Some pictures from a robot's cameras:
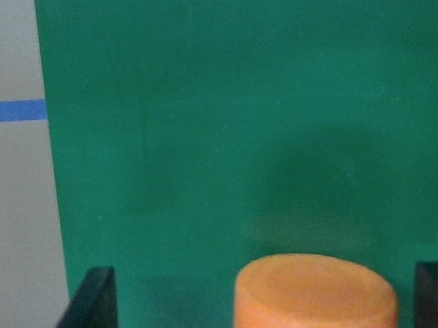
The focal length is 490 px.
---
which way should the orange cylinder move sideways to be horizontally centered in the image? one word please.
left
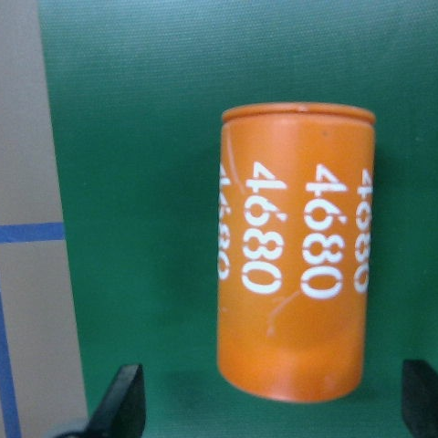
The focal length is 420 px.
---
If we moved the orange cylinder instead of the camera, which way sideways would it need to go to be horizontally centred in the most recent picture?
left
